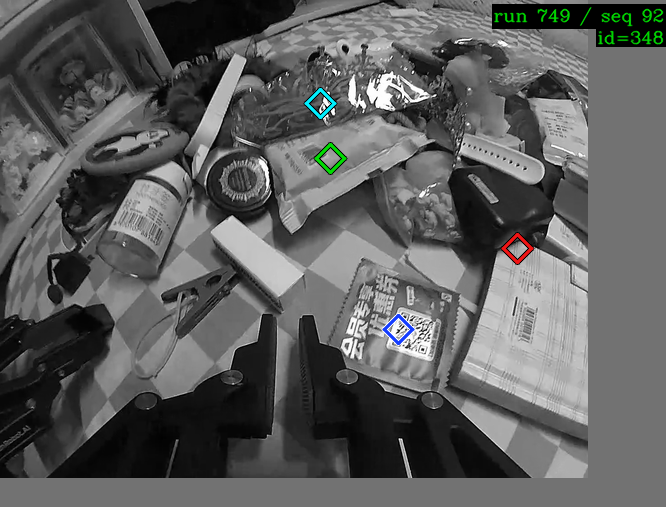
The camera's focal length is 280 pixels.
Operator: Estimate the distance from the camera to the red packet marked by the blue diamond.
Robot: It's about 5.1 inches away.
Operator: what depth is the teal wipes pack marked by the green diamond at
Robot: I'd estimate 6.2 inches.
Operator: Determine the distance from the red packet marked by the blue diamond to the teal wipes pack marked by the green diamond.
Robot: 4.0 inches
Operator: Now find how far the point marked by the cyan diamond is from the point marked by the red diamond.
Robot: Roughly 6.7 inches in a straight line.
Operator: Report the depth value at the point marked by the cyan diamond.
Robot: I'd estimate 7.5 inches.
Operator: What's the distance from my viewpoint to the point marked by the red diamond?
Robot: About 5.4 inches from the camera.
